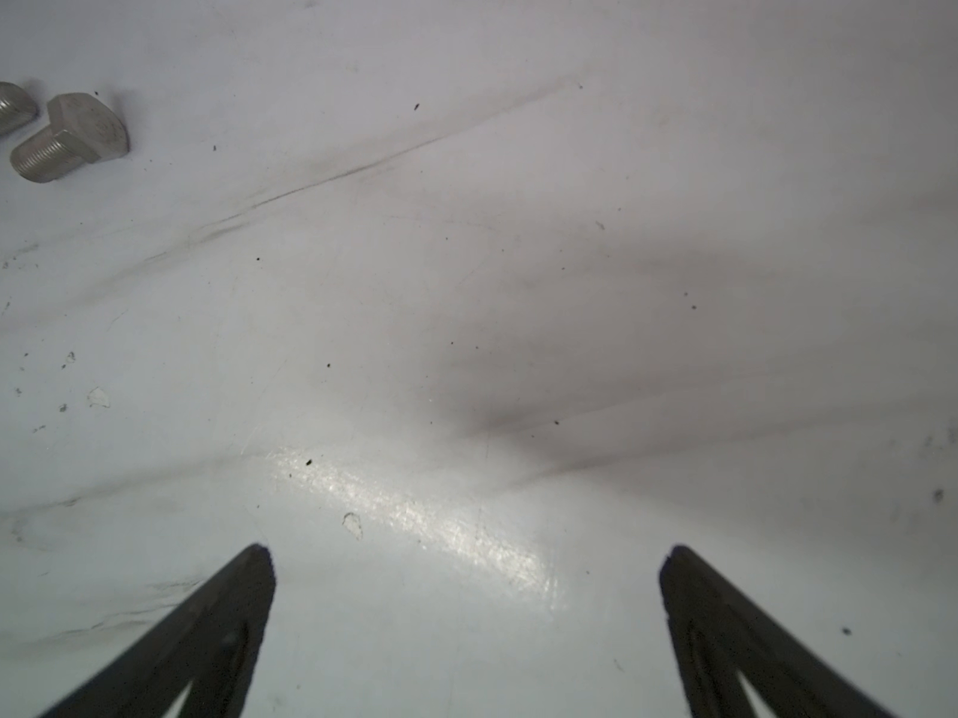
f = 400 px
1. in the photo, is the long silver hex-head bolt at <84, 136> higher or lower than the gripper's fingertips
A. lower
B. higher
B.
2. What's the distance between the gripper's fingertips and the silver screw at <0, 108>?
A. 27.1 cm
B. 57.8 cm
A.
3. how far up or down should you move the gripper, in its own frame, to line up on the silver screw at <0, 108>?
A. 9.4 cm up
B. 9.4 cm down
A.
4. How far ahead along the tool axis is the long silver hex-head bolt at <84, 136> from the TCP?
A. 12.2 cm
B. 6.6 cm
A.
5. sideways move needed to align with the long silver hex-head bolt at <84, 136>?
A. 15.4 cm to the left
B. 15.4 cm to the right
A.
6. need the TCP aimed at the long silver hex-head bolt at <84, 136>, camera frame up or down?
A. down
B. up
B.
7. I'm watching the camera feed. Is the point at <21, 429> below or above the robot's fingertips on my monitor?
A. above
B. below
A.
